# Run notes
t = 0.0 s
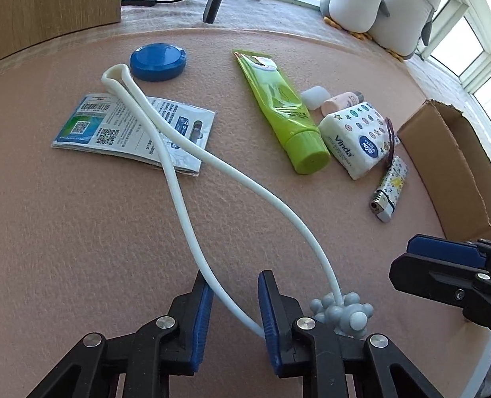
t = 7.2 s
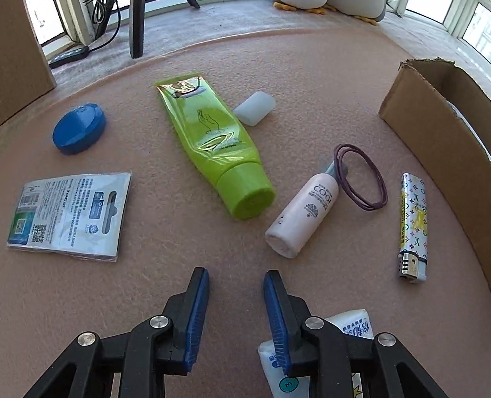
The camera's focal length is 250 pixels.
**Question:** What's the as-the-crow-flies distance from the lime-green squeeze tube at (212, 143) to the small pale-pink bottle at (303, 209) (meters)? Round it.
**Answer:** 0.07m

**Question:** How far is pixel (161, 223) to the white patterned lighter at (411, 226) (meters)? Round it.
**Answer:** 0.16m

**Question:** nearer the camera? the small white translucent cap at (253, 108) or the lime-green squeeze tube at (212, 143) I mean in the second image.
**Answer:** the lime-green squeeze tube

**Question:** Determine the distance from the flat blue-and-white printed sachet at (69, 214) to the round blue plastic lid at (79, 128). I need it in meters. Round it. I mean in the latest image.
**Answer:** 0.08m

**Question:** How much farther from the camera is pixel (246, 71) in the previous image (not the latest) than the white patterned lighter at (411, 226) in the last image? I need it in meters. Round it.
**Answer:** 0.07m

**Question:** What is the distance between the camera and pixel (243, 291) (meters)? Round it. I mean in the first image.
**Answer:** 0.13m

